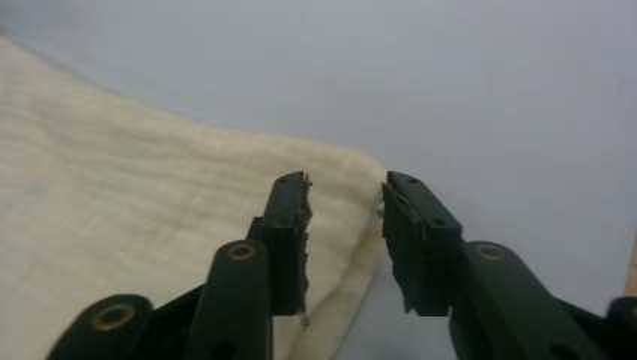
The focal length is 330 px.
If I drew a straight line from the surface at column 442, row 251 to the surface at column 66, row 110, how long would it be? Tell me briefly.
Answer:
About 0.208 metres, straight-line.
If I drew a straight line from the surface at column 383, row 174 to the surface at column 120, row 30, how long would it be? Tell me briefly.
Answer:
About 0.201 metres, straight-line.
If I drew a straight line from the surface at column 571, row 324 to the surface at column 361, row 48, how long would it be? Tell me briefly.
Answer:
About 0.170 metres, straight-line.
